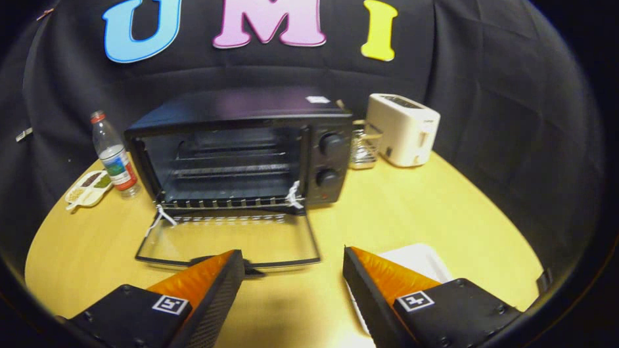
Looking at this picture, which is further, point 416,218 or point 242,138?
point 242,138

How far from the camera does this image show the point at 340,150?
0.989 ft

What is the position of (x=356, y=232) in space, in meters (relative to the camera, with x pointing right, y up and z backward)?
(0.079, -0.112, -0.341)

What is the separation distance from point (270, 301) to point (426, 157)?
0.528 metres

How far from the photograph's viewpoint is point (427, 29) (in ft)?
2.023

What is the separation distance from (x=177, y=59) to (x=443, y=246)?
2.799ft

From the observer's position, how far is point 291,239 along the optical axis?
1.052ft

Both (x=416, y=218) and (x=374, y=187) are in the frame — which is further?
(x=374, y=187)

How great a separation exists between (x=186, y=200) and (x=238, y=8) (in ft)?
2.052

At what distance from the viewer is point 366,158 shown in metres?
0.507

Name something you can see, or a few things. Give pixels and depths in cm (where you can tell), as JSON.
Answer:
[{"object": "clear plastic bottle", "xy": [114, 156]}, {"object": "black toaster oven", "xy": [243, 148], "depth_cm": 44.3}, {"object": "small snack plate", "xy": [87, 189]}, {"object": "white flat tray", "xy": [424, 259], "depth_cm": 27.8}, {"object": "white toaster", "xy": [405, 129], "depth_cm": 47.8}, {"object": "round yellow wooden table", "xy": [446, 210], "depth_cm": 39.2}]

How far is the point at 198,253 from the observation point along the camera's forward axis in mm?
273

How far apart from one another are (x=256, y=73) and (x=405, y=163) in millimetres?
536

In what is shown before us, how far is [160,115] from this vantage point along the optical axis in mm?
264

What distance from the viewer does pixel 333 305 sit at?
223 millimetres

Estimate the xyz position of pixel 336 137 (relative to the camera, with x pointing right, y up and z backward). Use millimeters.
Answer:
(38, 57, -288)

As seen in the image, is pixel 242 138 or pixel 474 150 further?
pixel 474 150

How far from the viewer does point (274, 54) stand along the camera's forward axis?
569 millimetres
